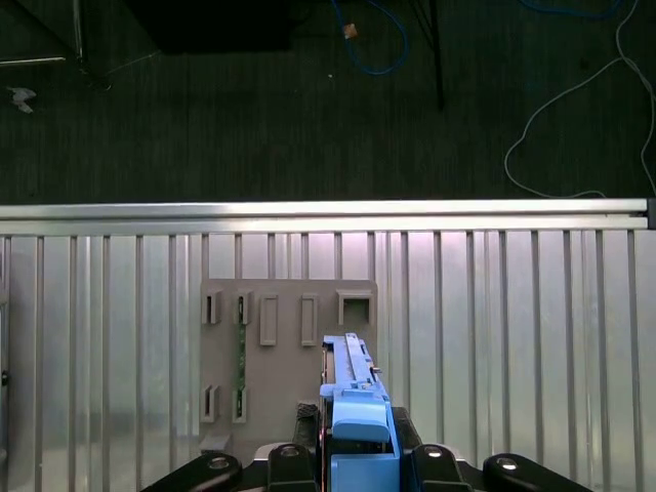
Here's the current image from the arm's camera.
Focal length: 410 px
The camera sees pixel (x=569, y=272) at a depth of 0.490 m.
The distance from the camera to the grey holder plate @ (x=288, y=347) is 0.469 m.
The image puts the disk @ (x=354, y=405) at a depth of 0.129 m.
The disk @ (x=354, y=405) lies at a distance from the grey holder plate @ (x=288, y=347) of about 0.350 m.
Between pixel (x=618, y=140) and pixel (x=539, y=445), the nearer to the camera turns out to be pixel (x=539, y=445).
